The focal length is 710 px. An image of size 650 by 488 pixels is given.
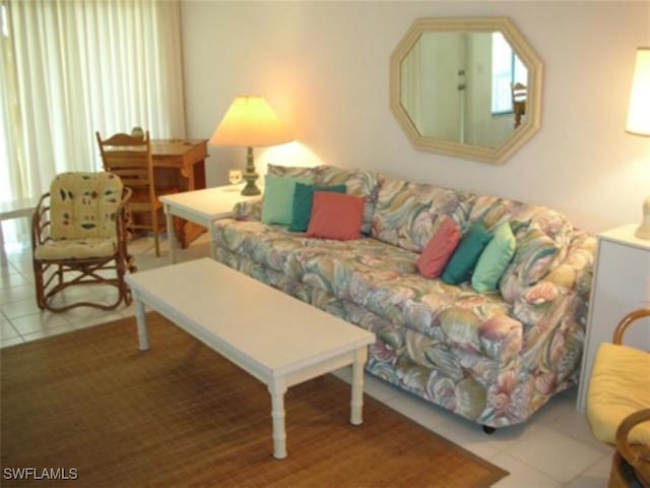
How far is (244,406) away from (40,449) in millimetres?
896

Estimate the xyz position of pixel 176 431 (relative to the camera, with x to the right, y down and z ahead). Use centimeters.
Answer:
(-65, 82, 312)

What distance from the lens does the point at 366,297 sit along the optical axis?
3480 millimetres

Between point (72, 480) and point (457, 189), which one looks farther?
point (457, 189)

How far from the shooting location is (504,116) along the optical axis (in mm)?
3791

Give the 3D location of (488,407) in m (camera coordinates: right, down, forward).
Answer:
(0.69, 0.69, 2.99)

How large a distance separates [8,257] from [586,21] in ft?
14.9

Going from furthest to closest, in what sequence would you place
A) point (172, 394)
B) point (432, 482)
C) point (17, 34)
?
1. point (17, 34)
2. point (172, 394)
3. point (432, 482)

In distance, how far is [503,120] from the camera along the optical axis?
12.5 ft

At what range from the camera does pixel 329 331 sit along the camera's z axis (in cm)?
306

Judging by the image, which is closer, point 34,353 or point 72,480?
point 72,480

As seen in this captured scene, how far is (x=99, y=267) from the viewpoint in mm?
4645

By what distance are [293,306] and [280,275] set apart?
2.65 feet

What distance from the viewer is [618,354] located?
106 inches

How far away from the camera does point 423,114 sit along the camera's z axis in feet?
13.9

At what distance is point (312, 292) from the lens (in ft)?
12.8

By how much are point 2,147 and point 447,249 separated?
4.02 m

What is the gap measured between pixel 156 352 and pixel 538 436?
205cm

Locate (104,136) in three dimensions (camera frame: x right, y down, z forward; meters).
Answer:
(-1.97, -0.95, 6.30)

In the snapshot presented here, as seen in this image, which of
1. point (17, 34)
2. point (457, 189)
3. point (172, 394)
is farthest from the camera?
point (17, 34)

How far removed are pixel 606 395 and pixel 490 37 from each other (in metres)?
2.10

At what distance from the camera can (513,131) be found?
12.3 feet

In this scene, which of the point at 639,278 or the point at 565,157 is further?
the point at 565,157
